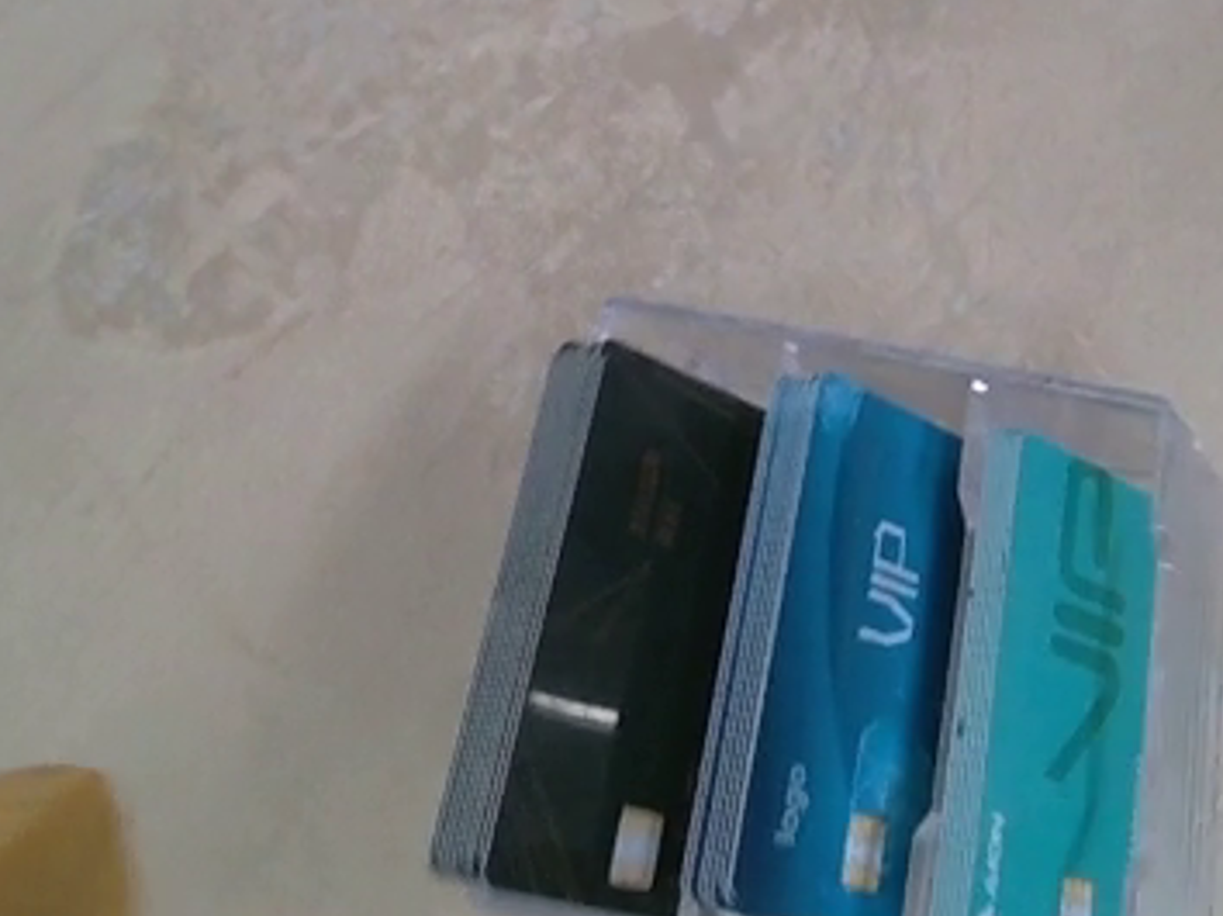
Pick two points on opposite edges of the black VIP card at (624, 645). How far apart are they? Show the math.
True span ≈ 8.5 cm
Edges: (576, 899), (677, 373)
Span in pixels = √((677 - 576)² + (899 - 373)²) = 536 px
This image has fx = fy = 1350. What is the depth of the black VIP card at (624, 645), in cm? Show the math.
Depth = focal length × true span / span in pixels = 1350 × 8.5 / 536 = 21.4 cm
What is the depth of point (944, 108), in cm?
31.7
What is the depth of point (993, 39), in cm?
32.2
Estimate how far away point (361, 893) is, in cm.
26.8
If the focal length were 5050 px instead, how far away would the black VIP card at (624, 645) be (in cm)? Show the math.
Depth = focal length × true span / span in pixels = 5050 × 8.5 / 536 = 80.1 cm
